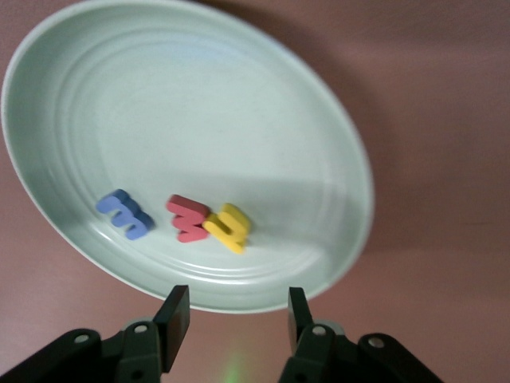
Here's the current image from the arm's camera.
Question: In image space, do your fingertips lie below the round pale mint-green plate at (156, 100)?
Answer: yes

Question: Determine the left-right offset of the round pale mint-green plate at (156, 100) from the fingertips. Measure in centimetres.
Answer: left by 4.2

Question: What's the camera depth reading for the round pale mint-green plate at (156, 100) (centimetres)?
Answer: 15.9

